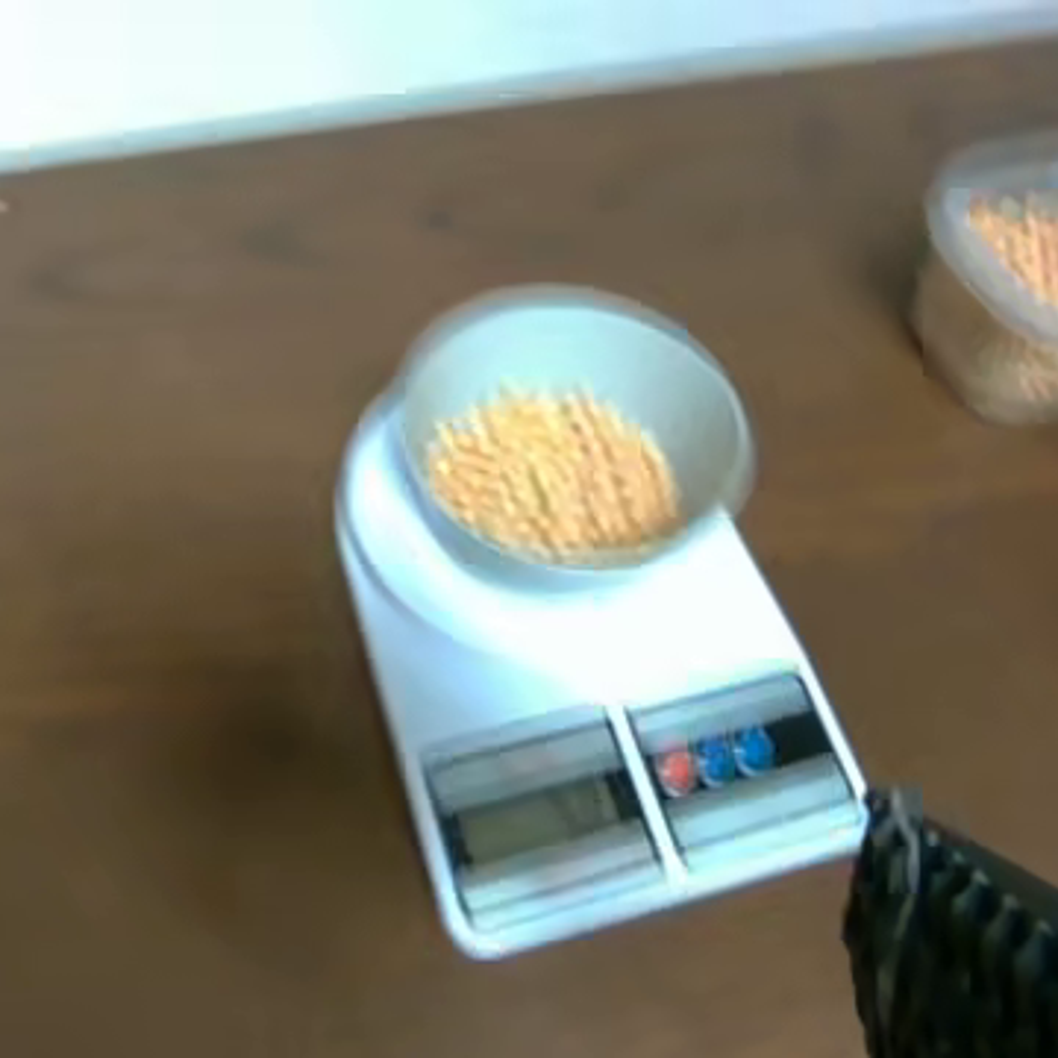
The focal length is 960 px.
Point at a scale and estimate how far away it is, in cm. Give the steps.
Location: (630, 774)
Endpoints: (490, 299), (669, 908)
Size in the image = √((669 − 490)² + (908 − 299)²) = 635 px
Real size ≈ 22.0 cm
Depth = focal length × real size / size in the image = 960 × 22.0 / 635 = 33.3 cm
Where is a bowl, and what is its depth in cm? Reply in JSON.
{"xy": [533, 339], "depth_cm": 36.3}
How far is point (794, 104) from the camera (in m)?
0.609
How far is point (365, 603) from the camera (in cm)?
34.8
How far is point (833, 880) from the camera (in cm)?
32.6
